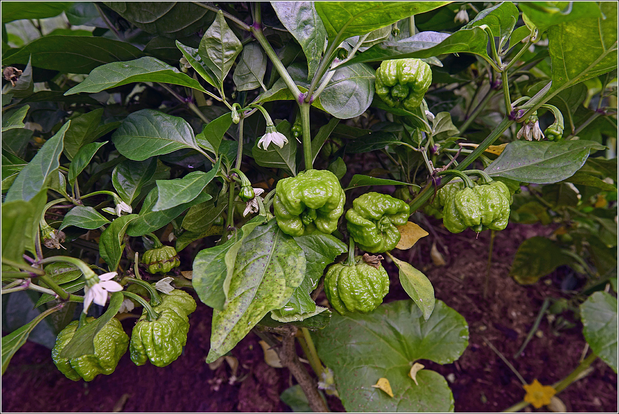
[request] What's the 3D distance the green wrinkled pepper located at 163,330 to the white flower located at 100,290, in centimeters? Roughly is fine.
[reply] Around 5 cm, point to point.
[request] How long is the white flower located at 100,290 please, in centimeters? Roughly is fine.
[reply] 2 cm, roughly.
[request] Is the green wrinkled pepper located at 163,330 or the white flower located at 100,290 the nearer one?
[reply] The white flower is nearer the lens.
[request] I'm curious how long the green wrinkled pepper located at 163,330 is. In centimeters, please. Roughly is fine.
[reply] Approximately 5 cm.
